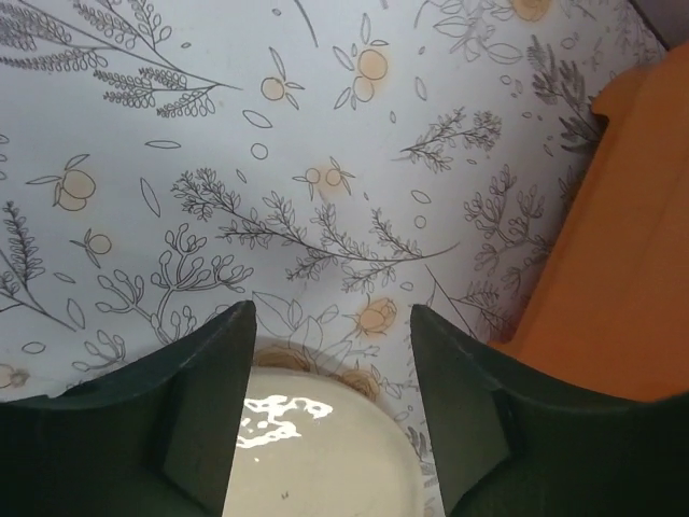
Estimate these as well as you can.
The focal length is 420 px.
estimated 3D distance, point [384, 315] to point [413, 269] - 25 mm
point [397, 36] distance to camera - 167 mm
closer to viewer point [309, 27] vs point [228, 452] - point [228, 452]
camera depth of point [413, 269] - 197 mm
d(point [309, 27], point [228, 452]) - 144 mm
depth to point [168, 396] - 75 mm
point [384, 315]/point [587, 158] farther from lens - point [587, 158]
